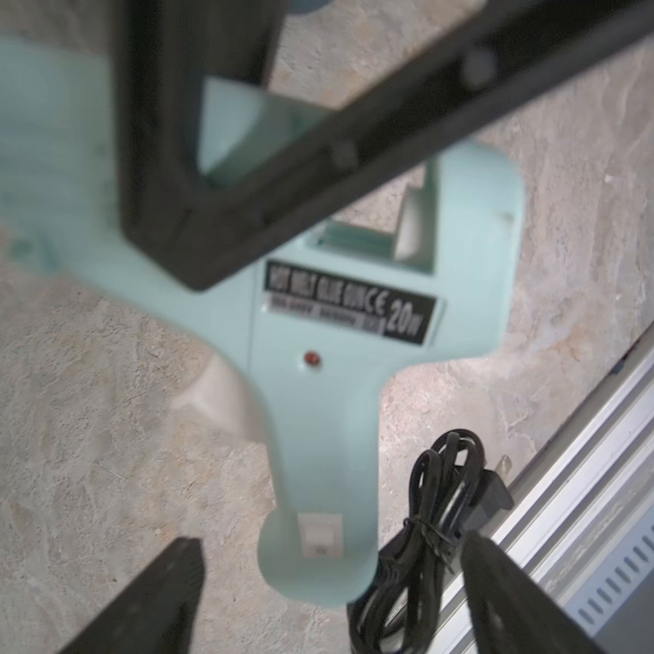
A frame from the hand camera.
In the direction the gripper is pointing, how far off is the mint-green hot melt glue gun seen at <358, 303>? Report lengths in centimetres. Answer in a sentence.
The fingertips would draw even with the mint-green hot melt glue gun seen at <358, 303> after a forward move of 0.6 centimeters.
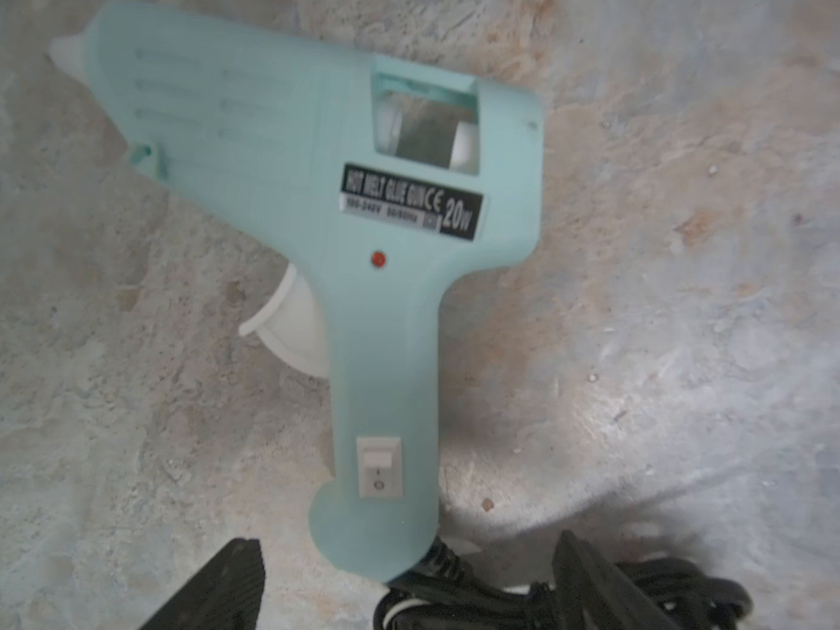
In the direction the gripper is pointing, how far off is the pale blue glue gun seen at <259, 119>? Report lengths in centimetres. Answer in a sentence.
The fingertips would draw even with the pale blue glue gun seen at <259, 119> after a forward move of 2.9 centimeters.
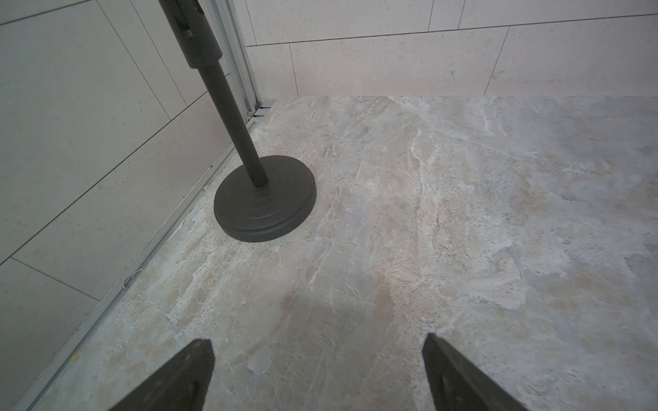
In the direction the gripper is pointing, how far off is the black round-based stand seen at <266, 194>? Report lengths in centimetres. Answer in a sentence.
The fingertips would draw even with the black round-based stand seen at <266, 194> after a forward move of 15.4 centimeters.
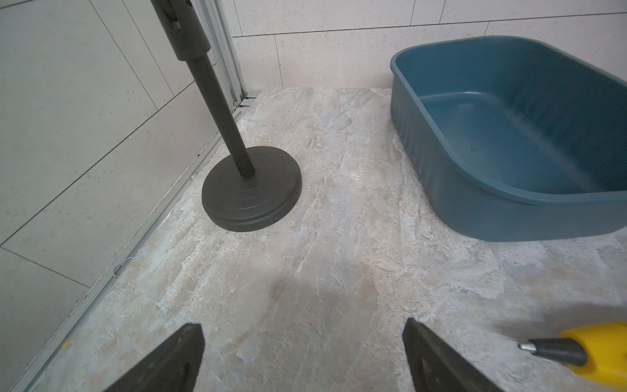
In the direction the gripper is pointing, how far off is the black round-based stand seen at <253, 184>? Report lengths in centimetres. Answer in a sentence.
The fingertips would draw even with the black round-based stand seen at <253, 184> after a forward move of 15.0 centimeters.
